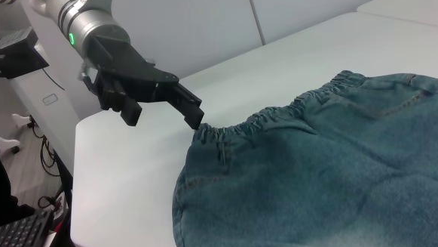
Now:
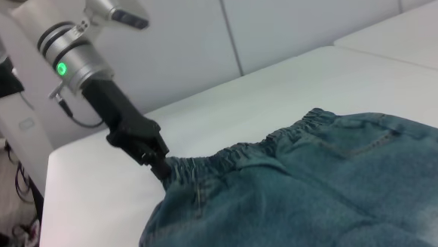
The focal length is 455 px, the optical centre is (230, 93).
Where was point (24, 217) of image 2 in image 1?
[49, 191]
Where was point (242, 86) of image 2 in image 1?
[265, 55]
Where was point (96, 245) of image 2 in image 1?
[127, 202]
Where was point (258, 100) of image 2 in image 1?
[283, 68]
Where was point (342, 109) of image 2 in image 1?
[369, 73]
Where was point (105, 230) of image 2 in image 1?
[136, 189]
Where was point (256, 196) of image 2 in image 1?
[285, 154]
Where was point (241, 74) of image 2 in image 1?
[263, 43]
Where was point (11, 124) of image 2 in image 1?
[36, 98]
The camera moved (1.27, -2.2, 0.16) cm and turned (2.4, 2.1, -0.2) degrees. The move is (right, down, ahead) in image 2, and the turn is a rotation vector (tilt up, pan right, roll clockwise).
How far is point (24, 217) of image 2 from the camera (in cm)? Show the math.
Match in image 1: (49, 191)
Lens distortion: small
Corrected for the turn = (49, 191) rotated by (-2.4, -2.1, 0.2) degrees = (27, 212)
Disparity in y = 212 − 217 = -5 px, too small to triangulate
Estimated depth ≈ 219.7 cm
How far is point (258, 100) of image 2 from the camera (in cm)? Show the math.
Match in image 1: (283, 68)
Lens distortion: small
Corrected for the turn = (283, 68) rotated by (-2.4, -2.1, 0.2) degrees = (266, 87)
Disparity in y = 87 − 100 = -13 px
Pixels from centre = 87 − 93 = -6 px
Depth = (focal length × move down − pixels from centre × move ahead) ÷ disparity = (455 × (-2.2) − (-6) × 0.16) ÷ (-13) = (-1001 − (-0.96)) ÷ (-13) = -1000.04 ÷ (-13) = 76.9 cm
